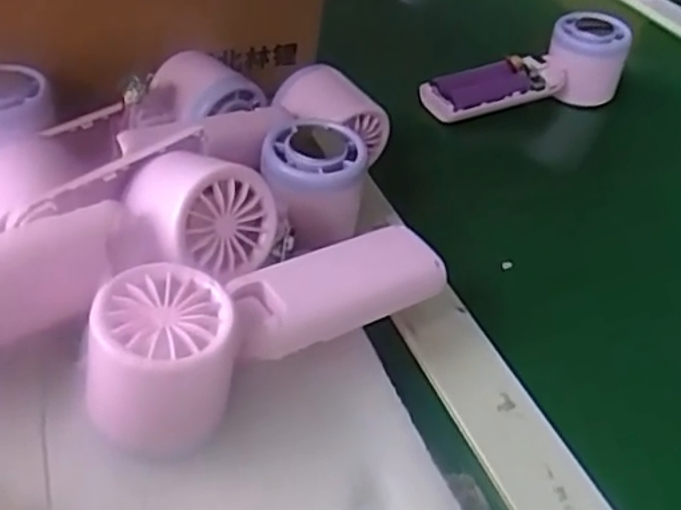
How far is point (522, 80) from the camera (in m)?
0.55
